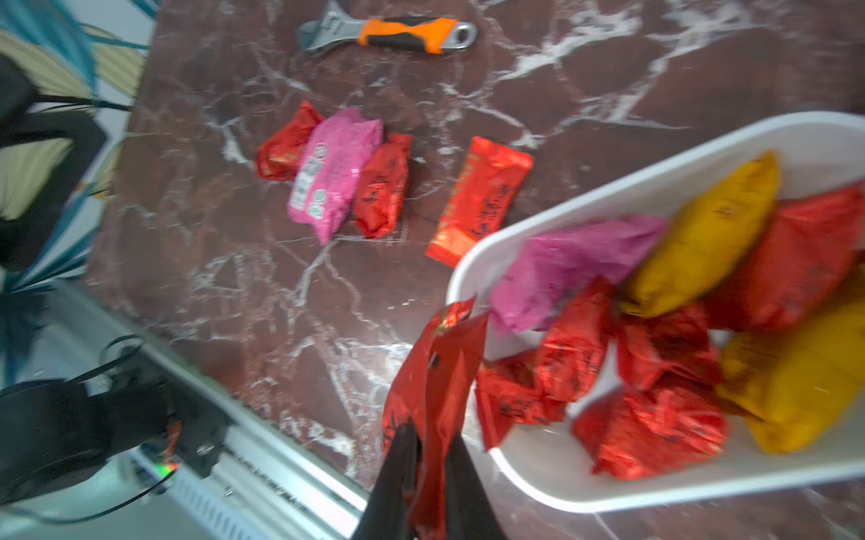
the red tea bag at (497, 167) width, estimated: 5cm.
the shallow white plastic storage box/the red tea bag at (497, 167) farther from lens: The red tea bag.
